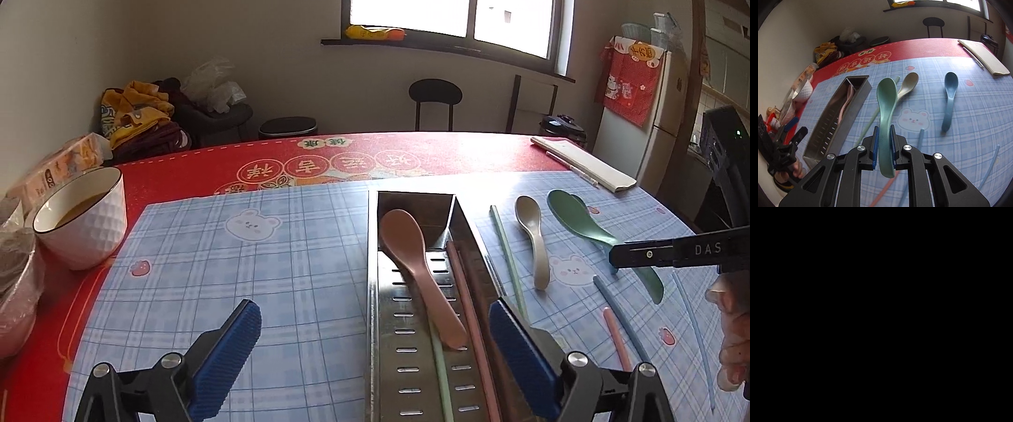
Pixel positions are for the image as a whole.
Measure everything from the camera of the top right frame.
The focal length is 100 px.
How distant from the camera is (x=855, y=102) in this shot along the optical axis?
22.6 centimetres

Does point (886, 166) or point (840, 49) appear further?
point (840, 49)

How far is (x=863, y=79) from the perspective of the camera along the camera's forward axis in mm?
264

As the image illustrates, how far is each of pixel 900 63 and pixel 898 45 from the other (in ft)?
0.556

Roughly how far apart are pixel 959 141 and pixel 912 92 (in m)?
0.152

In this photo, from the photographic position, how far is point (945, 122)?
0.149m

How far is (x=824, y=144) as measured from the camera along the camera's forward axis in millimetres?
222

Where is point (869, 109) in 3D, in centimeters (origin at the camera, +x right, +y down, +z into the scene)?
(-3.3, 0.9, 23.8)

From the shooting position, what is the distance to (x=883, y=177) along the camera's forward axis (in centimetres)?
14.2

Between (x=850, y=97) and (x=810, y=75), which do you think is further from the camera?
(x=810, y=75)

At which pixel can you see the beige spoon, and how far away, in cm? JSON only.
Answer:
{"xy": [908, 86], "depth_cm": 22.4}

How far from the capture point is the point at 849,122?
215mm

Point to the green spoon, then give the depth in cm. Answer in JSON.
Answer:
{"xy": [886, 102], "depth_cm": 14.5}

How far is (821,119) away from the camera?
22.6 centimetres

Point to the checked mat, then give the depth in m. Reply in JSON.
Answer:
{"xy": [965, 111], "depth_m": 0.154}

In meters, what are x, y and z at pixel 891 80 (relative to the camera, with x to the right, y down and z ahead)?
(0.013, -0.041, 0.154)

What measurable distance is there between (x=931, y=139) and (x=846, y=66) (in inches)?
18.29

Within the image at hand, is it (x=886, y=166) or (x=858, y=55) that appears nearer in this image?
(x=886, y=166)

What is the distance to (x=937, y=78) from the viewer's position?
224 millimetres

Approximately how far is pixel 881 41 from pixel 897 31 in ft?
0.855
